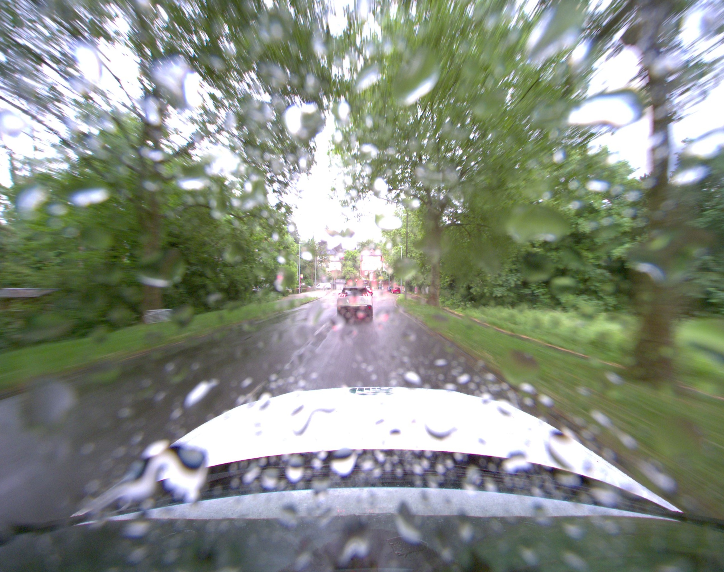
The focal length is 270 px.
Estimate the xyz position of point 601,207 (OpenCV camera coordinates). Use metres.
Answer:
(19.27, -6.26, 22.24)

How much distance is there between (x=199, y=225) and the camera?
58.3 feet

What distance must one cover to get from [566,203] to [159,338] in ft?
40.3

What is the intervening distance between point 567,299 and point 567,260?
132 inches

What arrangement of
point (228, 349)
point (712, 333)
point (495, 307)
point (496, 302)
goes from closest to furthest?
point (228, 349), point (712, 333), point (495, 307), point (496, 302)

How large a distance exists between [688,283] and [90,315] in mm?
39015

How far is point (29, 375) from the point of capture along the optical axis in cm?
451

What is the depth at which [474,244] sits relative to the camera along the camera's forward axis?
1935 cm

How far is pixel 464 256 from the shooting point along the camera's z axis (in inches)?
1004

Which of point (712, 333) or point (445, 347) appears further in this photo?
point (712, 333)

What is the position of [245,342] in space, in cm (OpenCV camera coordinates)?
(-345, 162, 766)

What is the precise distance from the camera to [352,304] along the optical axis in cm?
1251

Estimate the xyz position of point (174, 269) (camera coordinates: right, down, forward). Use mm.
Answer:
(-13643, -1059, 19211)

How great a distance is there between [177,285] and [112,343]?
50.6 ft

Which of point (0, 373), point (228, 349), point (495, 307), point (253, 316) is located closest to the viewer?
point (0, 373)

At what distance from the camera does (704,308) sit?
60.5 ft

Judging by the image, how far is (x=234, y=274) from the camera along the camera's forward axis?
2237cm

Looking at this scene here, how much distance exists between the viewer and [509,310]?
23.8m

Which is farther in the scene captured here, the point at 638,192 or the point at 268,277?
the point at 268,277

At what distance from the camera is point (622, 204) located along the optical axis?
22376 mm

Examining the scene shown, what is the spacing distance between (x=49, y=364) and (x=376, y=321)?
9246 mm

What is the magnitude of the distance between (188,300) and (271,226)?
8.86 metres

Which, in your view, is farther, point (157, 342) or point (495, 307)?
point (495, 307)
